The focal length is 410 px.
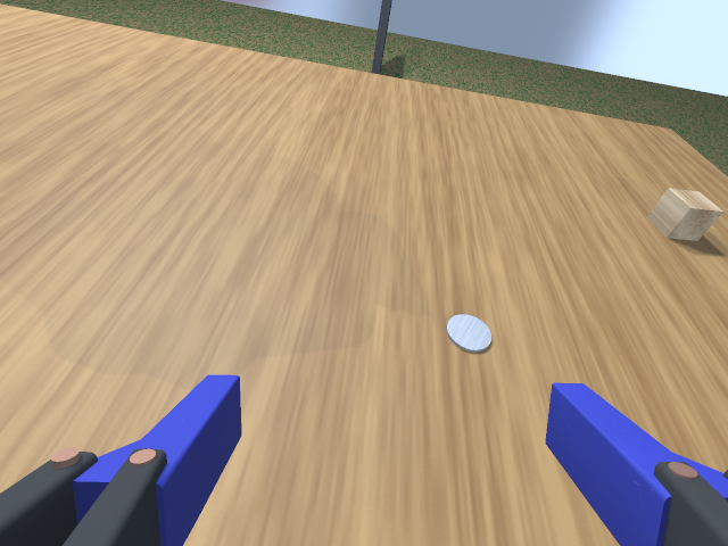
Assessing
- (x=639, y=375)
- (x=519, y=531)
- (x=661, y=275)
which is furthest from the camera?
(x=661, y=275)

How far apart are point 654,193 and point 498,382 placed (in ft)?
0.984

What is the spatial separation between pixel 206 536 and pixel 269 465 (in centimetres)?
2.8

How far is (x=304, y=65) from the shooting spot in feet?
1.638

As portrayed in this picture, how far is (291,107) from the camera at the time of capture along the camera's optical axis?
1.308 ft

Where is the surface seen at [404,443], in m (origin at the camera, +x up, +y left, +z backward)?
(-0.069, -0.016, -0.165)

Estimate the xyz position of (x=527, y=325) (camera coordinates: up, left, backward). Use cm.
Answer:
(-2.9, -9.0, -22.5)

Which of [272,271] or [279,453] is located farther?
[272,271]

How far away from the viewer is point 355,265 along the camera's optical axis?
9.48 inches

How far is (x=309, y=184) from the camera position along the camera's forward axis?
0.981 feet

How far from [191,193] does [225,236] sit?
5.1cm

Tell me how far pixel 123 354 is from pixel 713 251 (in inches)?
15.82

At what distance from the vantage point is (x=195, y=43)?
499 mm

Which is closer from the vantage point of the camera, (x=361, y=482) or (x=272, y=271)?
(x=361, y=482)

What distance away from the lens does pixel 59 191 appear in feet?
0.824

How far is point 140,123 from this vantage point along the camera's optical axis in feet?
1.083

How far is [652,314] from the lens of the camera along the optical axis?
0.812 ft
